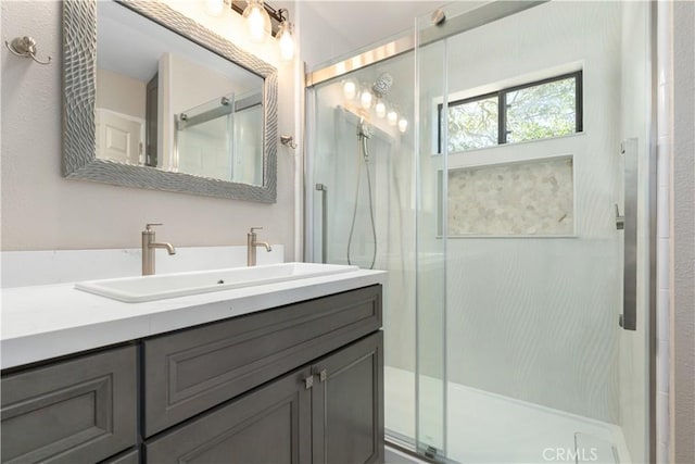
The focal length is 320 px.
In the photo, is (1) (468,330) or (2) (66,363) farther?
(1) (468,330)

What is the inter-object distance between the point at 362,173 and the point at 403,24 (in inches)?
41.4

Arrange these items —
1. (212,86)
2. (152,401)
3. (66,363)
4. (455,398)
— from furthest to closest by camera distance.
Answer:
1. (455,398)
2. (212,86)
3. (152,401)
4. (66,363)

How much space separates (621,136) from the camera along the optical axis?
155 cm

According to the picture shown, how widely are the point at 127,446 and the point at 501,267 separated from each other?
1.96 meters

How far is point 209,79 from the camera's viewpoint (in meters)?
1.39

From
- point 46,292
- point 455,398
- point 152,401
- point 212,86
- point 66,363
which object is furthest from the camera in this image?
point 455,398

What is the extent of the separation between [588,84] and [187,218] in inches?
84.1

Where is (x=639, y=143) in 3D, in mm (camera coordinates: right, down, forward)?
(1091, -329, 1195)

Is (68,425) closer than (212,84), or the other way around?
(68,425)

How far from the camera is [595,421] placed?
167 centimetres

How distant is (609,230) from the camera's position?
1.65m

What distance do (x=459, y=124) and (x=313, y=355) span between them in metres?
1.71

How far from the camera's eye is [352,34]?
222cm

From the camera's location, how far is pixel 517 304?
1908 millimetres

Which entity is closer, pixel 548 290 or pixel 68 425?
pixel 68 425

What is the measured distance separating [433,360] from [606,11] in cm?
199

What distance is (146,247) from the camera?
110cm

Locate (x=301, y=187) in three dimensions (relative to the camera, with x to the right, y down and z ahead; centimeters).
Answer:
(-27, -26, 190)

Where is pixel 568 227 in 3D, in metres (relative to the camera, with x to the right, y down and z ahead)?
(1.26, -0.02, 1.82)

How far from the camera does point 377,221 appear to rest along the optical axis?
196cm

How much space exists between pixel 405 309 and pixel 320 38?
5.78 feet

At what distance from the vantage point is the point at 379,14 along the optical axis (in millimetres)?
2023
